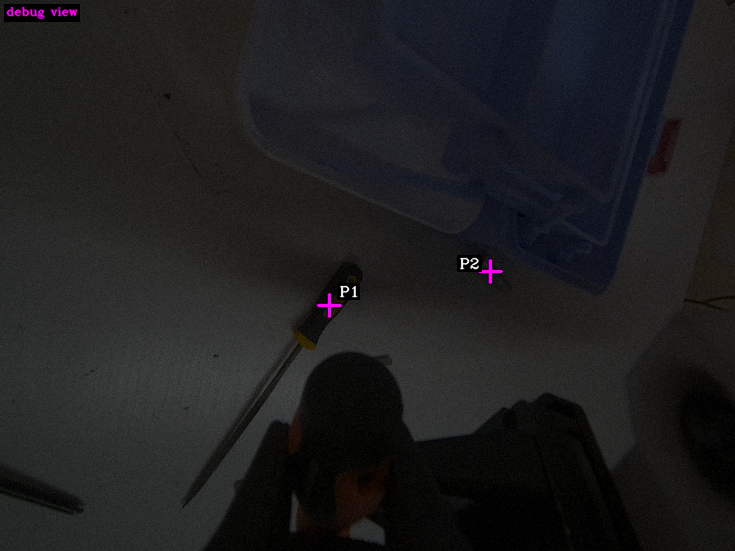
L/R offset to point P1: Left: 0.1 in
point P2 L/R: Right
